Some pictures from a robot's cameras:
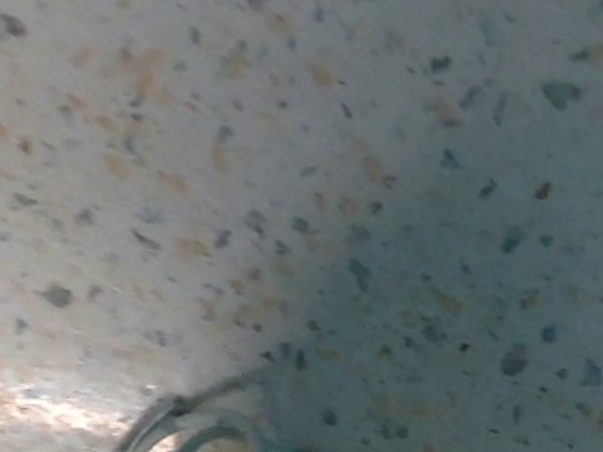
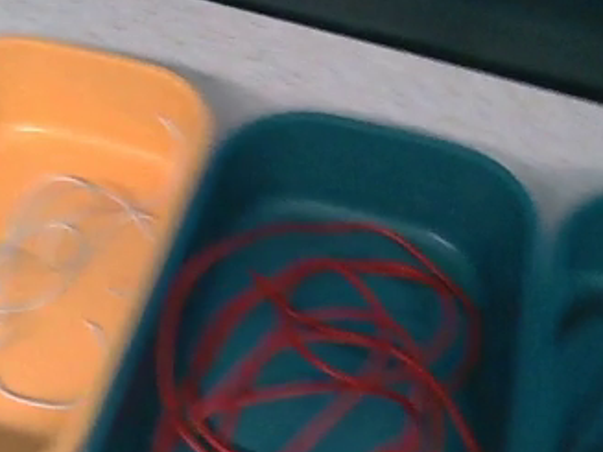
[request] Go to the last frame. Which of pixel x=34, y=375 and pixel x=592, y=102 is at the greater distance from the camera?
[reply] pixel x=592, y=102
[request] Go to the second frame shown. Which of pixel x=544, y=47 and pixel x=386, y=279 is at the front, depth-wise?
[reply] pixel x=386, y=279
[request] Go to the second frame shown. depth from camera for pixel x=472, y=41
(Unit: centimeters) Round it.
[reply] approx. 50 cm
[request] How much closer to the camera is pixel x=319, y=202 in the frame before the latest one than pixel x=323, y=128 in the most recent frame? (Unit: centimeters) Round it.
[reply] 29 cm
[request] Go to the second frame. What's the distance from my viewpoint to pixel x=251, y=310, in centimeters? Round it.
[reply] approx. 38 cm
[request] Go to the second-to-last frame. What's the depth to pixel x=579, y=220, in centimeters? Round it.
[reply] approx. 9 cm
